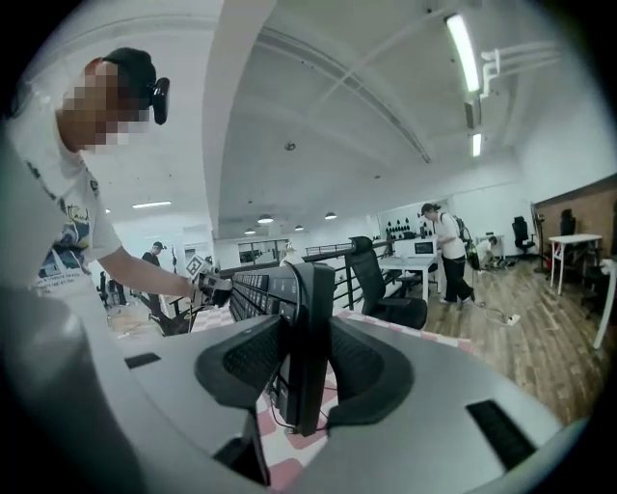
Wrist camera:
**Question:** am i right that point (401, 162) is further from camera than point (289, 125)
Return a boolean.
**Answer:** true

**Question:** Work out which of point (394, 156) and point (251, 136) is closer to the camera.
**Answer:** point (251, 136)

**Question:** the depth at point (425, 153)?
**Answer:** 3.47 m

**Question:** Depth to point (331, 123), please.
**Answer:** 2.56 m

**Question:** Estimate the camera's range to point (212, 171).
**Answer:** 1.52 m

